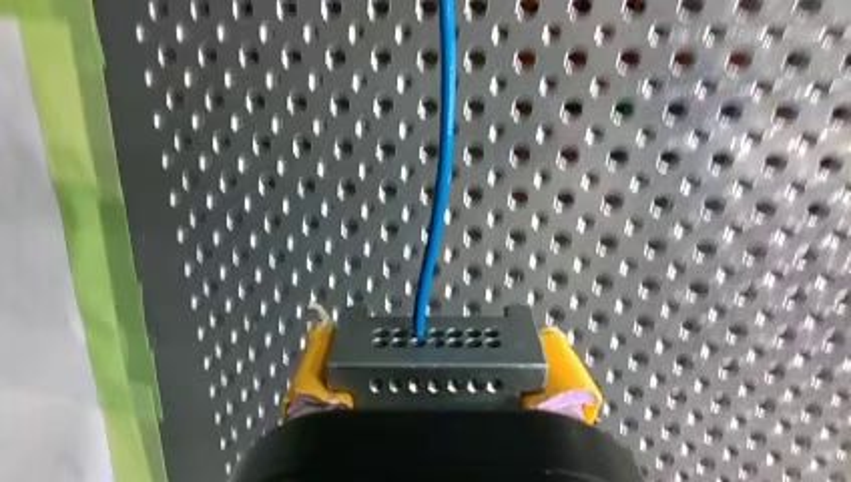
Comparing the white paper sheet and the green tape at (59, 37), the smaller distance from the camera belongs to the green tape.
